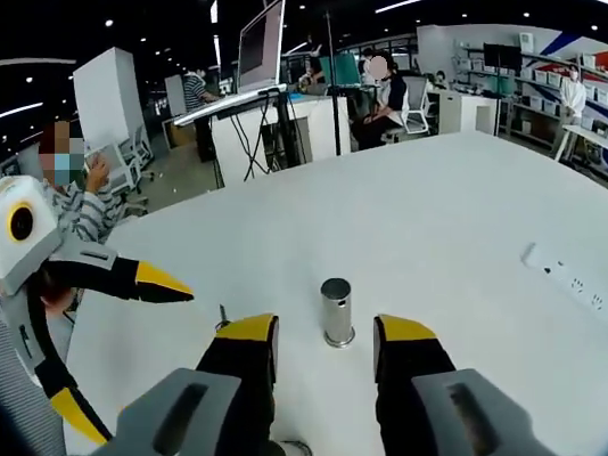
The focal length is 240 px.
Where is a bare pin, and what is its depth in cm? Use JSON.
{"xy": [337, 309], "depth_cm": 14.4}
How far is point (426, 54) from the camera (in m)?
4.370
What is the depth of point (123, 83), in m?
2.623
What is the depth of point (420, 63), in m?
4.553
